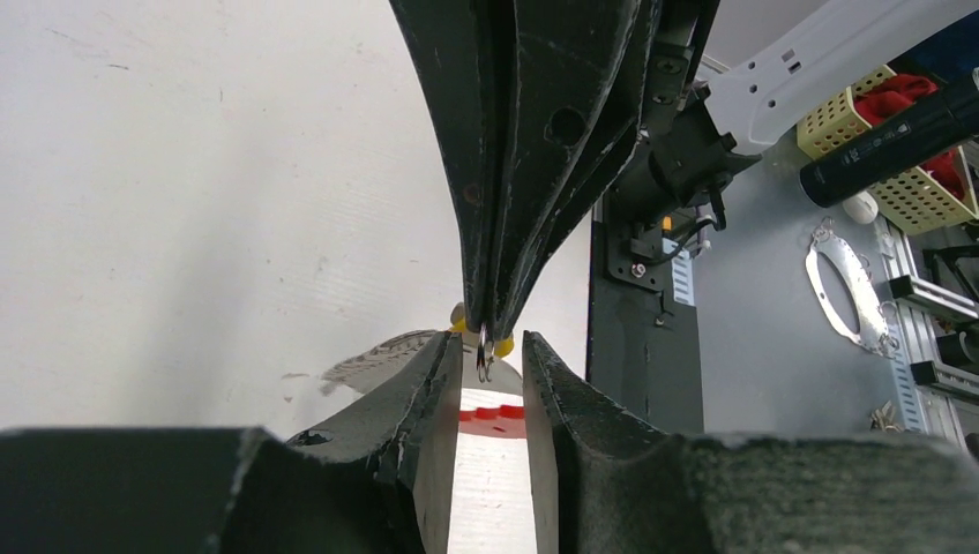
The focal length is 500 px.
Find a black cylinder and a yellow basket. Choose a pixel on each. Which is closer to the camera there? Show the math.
Black cylinder: pixel (936, 124), depth ≈ 57.6 cm
Yellow basket: pixel (923, 208), depth ≈ 74.7 cm
Comparison: 57.6 < 74.7
Answer: black cylinder
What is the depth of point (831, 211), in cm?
71.8
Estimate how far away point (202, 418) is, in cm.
31.0
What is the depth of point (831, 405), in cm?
56.8
